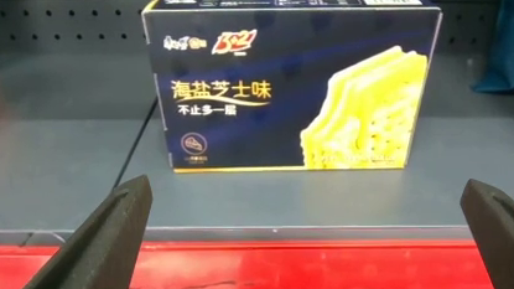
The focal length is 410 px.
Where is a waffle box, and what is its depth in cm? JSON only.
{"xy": [291, 71], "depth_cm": 30.3}
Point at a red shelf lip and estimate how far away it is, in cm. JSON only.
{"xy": [424, 272], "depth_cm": 29.4}
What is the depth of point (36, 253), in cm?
27.2
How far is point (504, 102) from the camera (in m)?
0.43
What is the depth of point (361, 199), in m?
0.32
